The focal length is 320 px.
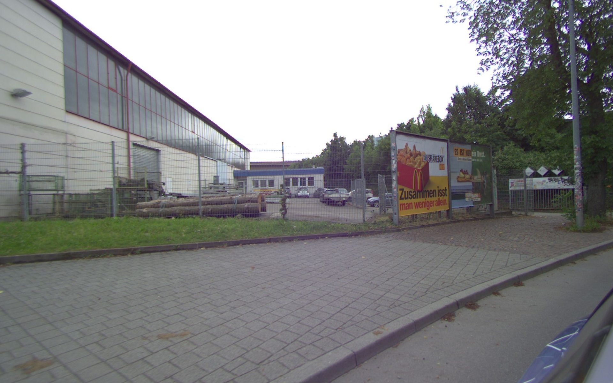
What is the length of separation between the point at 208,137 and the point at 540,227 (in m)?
32.9

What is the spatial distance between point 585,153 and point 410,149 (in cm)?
753

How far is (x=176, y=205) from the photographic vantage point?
10.3 metres

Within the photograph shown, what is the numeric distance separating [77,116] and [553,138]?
35.3 metres

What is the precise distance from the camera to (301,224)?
8632mm

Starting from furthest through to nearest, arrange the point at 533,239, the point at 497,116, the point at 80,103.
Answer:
1. the point at 497,116
2. the point at 80,103
3. the point at 533,239

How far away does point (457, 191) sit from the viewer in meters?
12.6

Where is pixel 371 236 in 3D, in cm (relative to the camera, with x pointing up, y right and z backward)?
(-126, 184, -846)

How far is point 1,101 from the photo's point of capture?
37.0 feet

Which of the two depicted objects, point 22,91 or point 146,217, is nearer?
point 146,217

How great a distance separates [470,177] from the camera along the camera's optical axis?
524 inches

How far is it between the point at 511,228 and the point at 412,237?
4383 mm

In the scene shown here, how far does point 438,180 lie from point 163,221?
945cm

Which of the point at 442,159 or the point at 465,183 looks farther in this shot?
the point at 465,183

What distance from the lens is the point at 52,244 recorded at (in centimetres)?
612

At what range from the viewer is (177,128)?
27.4 m

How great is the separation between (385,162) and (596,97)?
979 centimetres

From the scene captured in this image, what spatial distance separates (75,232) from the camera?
6826mm

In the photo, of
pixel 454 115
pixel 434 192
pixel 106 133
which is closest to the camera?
pixel 434 192

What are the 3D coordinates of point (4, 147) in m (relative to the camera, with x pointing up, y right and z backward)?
(1.40, -10.65, -11.33)

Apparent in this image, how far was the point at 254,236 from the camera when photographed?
763cm

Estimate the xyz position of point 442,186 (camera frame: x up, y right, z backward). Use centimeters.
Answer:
(6, 532, -1202)

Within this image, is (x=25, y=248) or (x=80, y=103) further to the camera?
(x=80, y=103)
